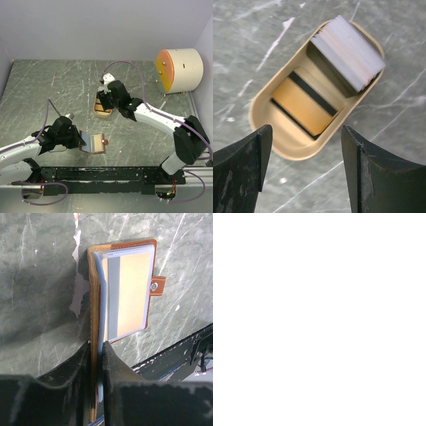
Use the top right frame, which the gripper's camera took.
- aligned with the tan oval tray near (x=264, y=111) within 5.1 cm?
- no
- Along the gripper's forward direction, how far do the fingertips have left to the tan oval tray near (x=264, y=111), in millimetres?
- 82 mm in the pointing direction.
